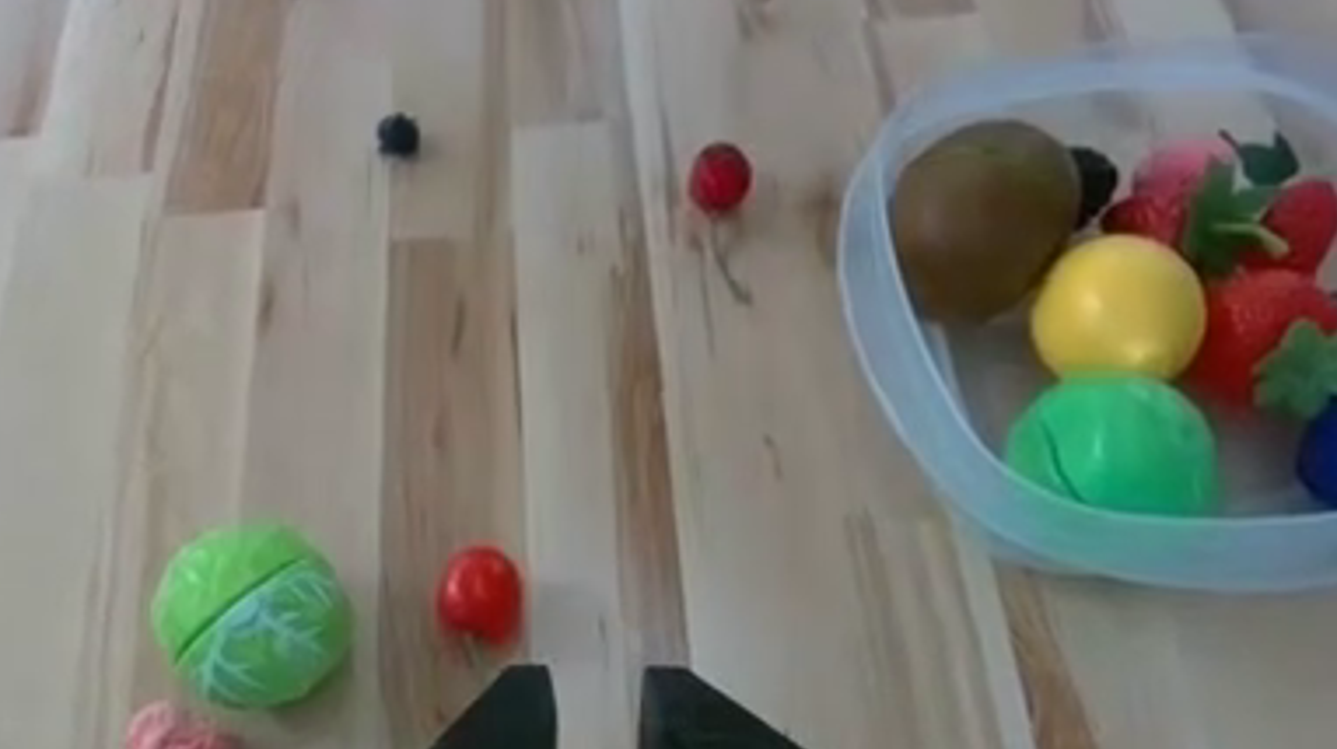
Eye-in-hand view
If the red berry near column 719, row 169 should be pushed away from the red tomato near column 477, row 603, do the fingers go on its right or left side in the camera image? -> left
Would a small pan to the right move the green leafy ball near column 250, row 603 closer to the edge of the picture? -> yes
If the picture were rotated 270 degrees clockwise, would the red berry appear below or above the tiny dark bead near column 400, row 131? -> above
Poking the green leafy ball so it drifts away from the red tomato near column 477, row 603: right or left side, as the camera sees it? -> right
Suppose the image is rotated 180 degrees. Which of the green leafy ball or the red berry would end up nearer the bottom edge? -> the red berry
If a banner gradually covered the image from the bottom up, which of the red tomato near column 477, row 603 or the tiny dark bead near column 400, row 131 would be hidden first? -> the red tomato
